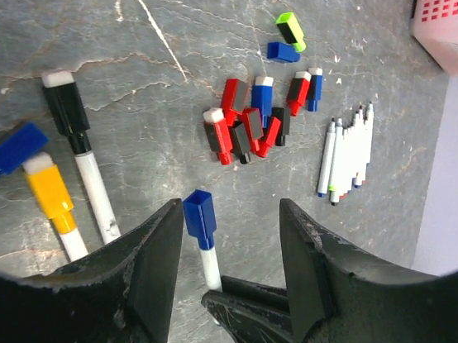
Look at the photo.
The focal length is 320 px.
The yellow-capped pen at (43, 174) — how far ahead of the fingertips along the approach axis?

~10 mm

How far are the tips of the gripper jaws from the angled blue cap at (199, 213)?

~24 mm

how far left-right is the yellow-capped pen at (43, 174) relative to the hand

Left 86 mm

